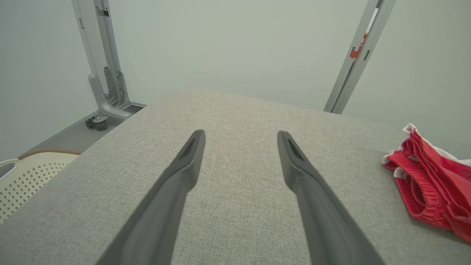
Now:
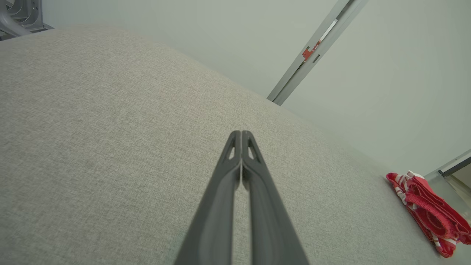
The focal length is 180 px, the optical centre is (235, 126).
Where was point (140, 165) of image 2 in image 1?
[239, 199]
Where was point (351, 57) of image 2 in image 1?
[409, 40]
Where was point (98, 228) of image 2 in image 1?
[224, 256]
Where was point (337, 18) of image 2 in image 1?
[377, 7]
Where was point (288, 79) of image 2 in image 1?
[343, 84]
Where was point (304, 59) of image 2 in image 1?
[353, 59]
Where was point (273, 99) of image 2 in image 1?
[332, 109]
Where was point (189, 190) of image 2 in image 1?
[284, 216]
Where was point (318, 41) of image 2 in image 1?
[365, 34]
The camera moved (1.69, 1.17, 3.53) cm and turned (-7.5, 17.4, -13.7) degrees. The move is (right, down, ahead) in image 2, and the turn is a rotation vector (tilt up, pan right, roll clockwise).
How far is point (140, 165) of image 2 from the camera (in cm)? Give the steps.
Match in image 1: (239, 199)
Lens distortion: small
Without the rotation = (239, 199) rotated by (7.5, -17.4, 13.7) degrees = (169, 168)
Parallax in x = 169 - 140 = 29 px
Pixels from centre = 169 - 235 = -66 px
Depth = (focal length · move right - pixels from centre · move ahead) / parallax = (180 · 1.69 - (-66) · 3.53) / 29 = (304.2 - (-232.98)) / 29 = 537.18 / 29 = 18.5 cm
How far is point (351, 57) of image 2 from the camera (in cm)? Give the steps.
Match in image 1: (409, 40)
Lens distortion: too large to triangulate
Depth ≈ 65.9 cm
